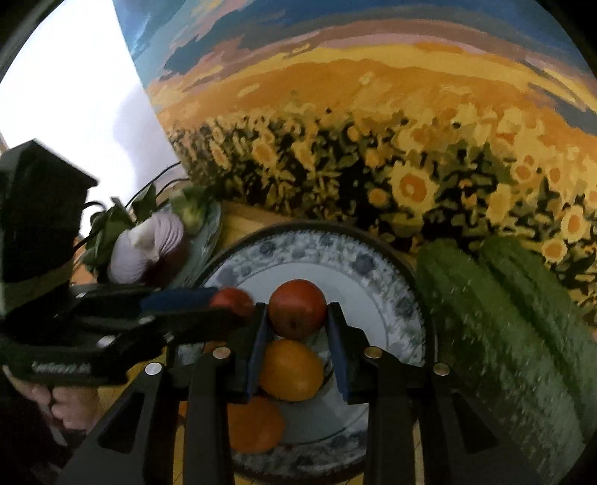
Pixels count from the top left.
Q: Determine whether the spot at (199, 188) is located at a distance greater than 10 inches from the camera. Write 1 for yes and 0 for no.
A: 0
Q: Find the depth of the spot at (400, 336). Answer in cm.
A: 11.3 centimetres.
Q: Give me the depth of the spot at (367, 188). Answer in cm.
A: 13.5 centimetres.
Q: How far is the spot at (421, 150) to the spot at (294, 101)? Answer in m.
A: 0.076 metres.
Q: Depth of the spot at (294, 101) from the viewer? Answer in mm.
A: 114 millimetres.
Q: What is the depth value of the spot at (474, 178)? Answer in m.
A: 0.085 metres.
